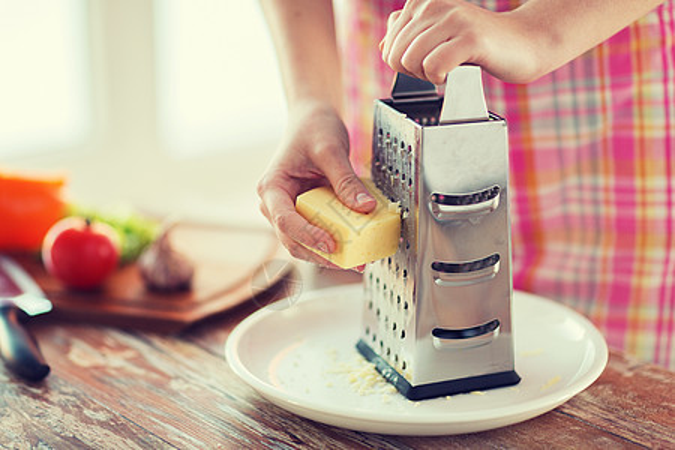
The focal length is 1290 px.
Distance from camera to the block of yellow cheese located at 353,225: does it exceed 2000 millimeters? No
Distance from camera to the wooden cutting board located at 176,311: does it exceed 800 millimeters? Yes
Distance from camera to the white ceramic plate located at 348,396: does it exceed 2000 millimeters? No
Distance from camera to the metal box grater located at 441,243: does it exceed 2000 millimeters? No
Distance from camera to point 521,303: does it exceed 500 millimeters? Yes
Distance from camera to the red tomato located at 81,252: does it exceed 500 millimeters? Yes
